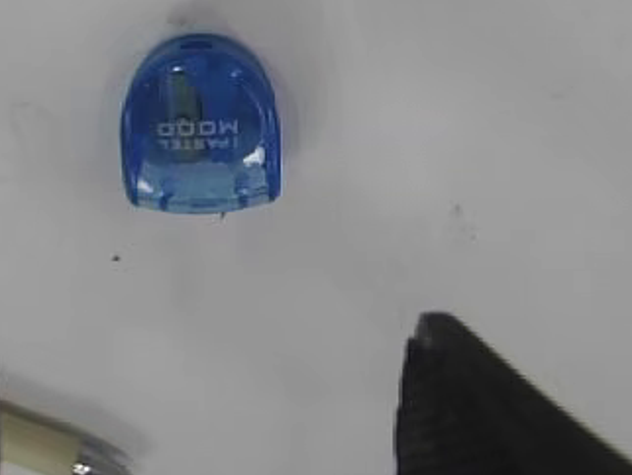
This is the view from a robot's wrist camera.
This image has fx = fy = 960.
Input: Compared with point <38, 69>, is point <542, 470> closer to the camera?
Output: Yes
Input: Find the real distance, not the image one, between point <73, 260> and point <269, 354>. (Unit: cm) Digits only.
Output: 5.6
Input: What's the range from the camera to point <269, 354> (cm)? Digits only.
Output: 25.4
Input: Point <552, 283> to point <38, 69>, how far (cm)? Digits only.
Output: 13.8
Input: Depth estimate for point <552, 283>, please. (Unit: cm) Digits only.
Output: 25.2
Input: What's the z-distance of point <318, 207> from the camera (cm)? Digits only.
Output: 24.0
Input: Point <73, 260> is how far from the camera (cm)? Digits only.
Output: 24.0
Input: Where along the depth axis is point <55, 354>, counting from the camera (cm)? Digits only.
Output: 24.9
